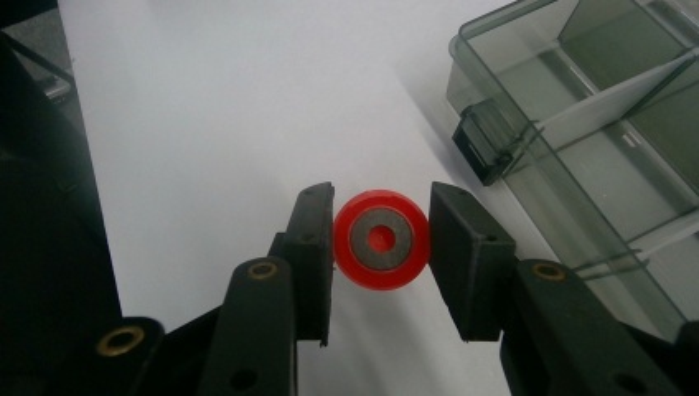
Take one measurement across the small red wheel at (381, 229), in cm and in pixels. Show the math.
True span ~ 2.4 cm
Edge pixels: (381, 190), (381, 289)
Span in the image = 289 - 190 = 99 px
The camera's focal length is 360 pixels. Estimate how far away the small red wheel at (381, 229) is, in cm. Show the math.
Depth = focal length * true span / span in the image = 360 * 2.4 / 99 = 8.7 cm
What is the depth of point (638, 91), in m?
0.132
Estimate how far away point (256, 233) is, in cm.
15.8
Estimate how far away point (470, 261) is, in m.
0.071
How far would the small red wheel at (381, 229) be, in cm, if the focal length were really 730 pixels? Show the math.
Depth = focal length * true span / span in the image = 730 * 2.4 / 99 = 17.7 cm
